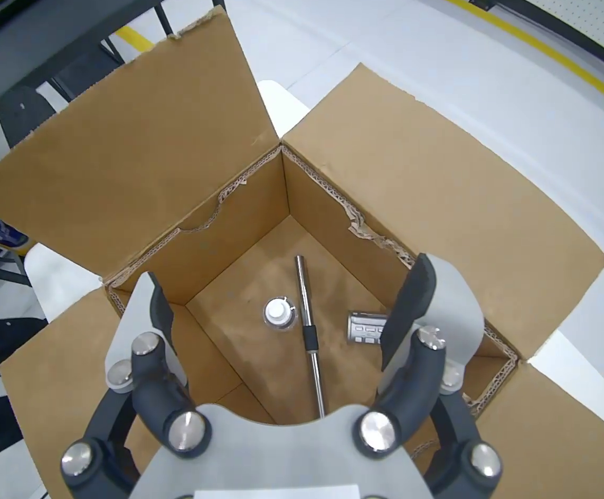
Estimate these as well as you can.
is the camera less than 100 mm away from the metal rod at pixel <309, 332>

No

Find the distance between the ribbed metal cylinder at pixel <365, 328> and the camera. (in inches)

About 12.7 in

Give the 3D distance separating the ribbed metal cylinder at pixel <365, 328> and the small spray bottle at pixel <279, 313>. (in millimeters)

About 109 mm

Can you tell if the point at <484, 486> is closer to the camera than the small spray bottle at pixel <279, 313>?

Yes

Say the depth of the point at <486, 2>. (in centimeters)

About 144.8 cm

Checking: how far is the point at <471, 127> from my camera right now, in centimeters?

About 118.2 cm

